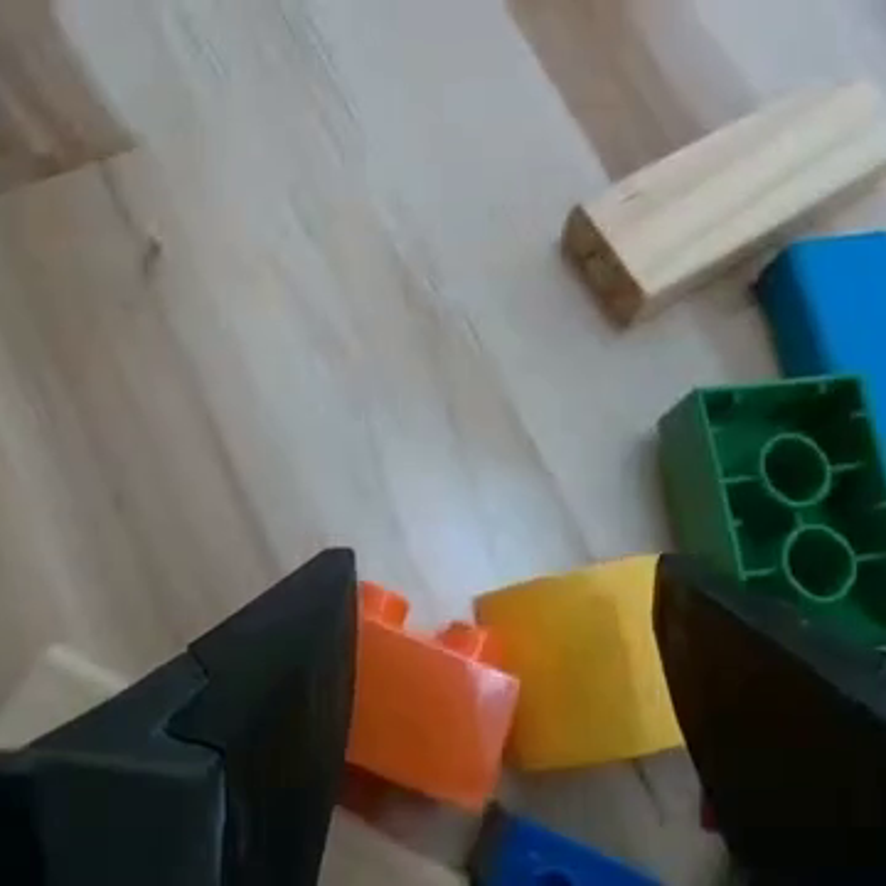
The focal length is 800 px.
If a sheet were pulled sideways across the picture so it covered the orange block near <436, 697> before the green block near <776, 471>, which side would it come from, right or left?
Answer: Left.
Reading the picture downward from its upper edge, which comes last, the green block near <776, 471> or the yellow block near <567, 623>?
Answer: The yellow block.
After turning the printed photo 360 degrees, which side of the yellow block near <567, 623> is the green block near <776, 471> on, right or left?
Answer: Right.
